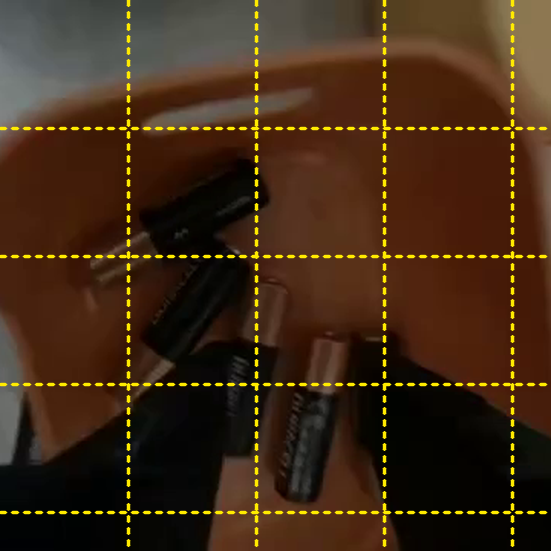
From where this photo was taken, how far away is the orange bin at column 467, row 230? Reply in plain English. That's 0.112 metres.
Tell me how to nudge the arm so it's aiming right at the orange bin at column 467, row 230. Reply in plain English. 0.040 metres right and 0.026 metres up, roughly.
